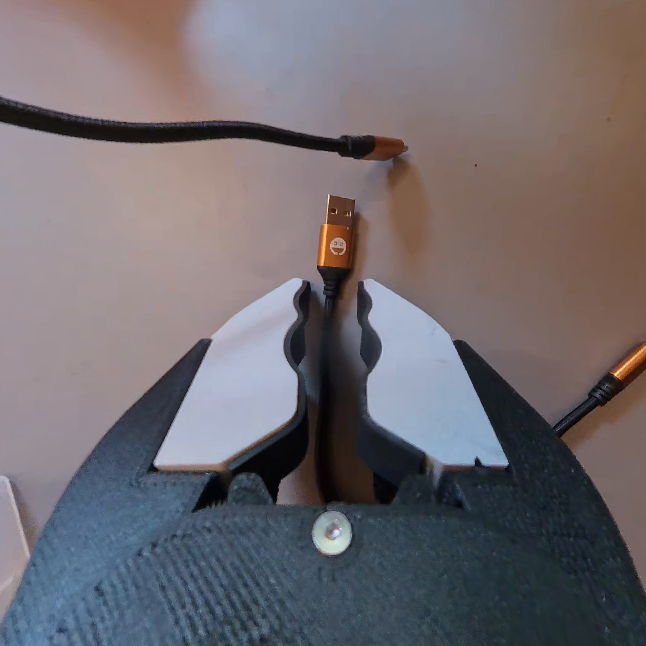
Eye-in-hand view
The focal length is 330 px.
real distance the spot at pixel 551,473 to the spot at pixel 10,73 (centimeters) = 23.6
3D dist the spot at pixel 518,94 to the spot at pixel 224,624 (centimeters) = 19.5
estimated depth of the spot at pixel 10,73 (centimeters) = 14.1
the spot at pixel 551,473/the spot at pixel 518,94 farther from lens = spot at pixel 518,94
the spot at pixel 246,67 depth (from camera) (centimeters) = 13.9
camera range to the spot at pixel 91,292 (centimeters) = 14.8
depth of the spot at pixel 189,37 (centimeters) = 13.9
